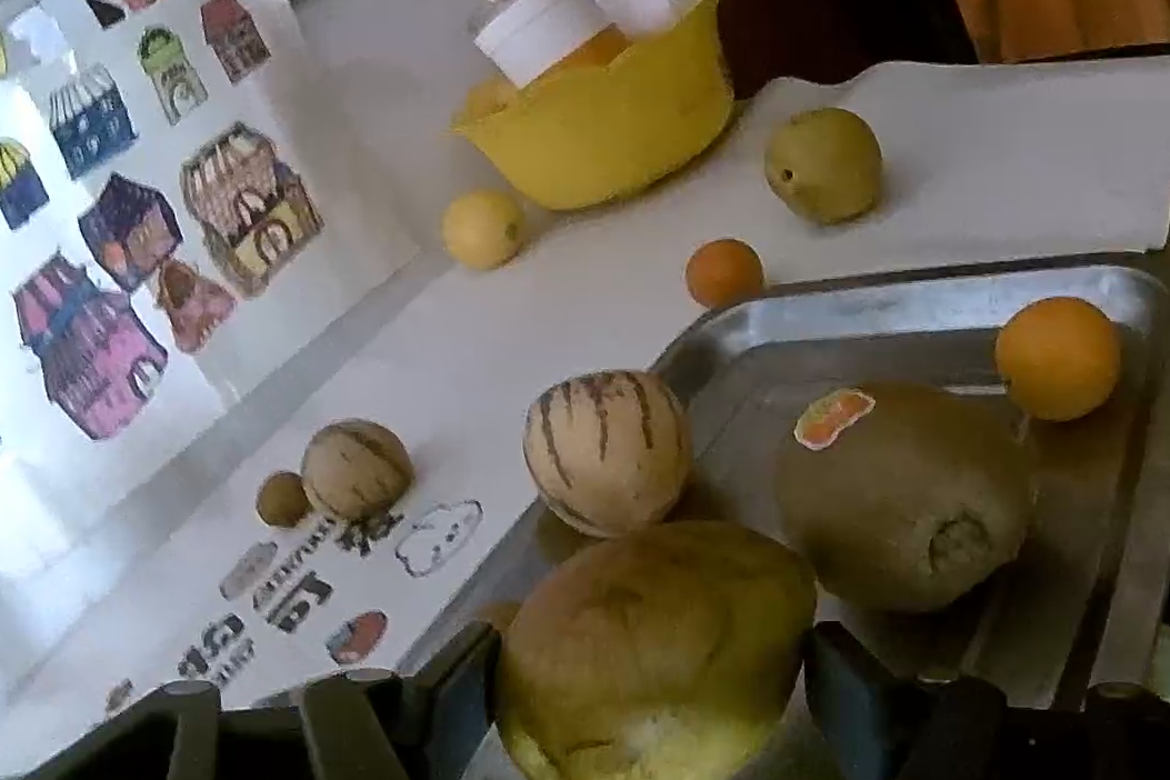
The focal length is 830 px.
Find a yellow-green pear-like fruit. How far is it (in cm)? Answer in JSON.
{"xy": [657, 665], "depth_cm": 11.9}
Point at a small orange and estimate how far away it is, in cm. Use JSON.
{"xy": [1059, 356], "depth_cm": 19.4}
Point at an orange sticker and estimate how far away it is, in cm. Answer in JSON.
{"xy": [836, 419], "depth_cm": 17.8}
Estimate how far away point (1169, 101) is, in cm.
32.7
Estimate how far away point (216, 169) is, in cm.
46.6
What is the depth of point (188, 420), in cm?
46.4
